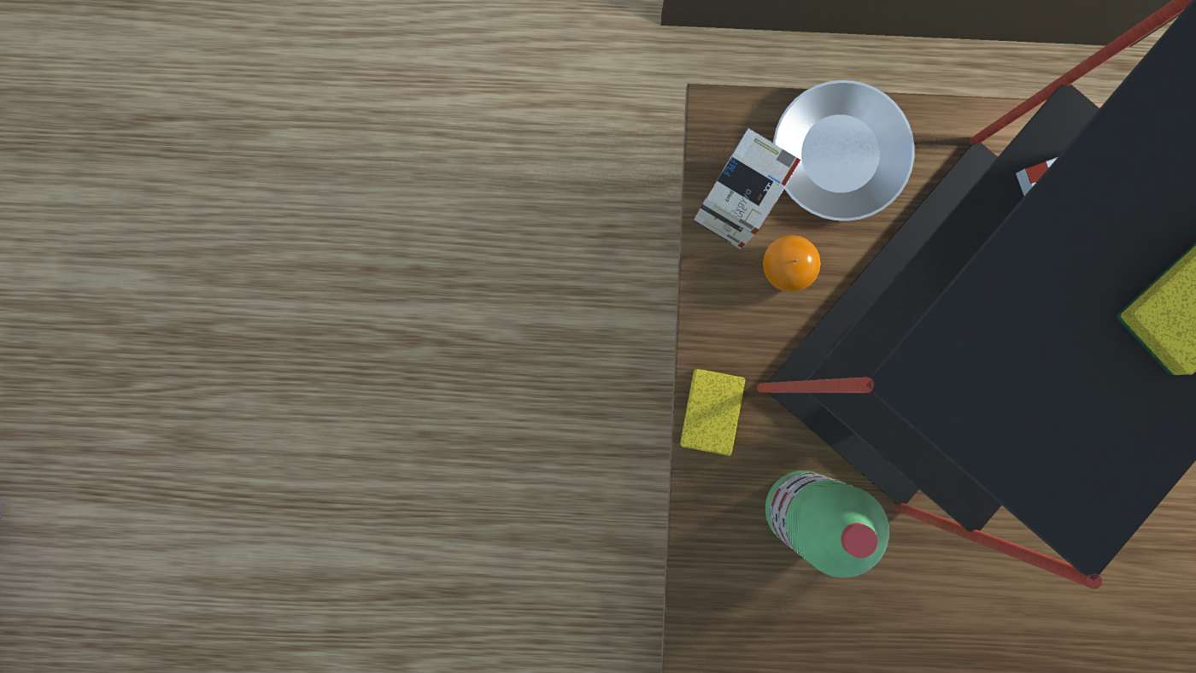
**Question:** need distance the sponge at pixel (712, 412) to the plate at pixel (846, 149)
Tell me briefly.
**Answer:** About 0.34 meters, straight-line.

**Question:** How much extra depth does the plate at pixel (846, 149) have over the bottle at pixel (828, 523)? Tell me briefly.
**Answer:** Estimated 0.28 meters.

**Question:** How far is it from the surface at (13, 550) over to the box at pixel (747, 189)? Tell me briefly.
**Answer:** Somewhere around 1.46 meters.

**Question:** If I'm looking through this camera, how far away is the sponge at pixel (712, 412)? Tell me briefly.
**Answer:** Looks like 1.40 meters.

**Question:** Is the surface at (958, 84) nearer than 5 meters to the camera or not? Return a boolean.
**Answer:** true

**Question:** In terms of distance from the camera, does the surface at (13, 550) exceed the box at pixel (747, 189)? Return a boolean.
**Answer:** true

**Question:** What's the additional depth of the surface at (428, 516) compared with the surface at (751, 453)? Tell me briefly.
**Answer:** By about 0.64 meters.

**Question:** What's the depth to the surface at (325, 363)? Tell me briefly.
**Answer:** Depth: 2.08 meters.

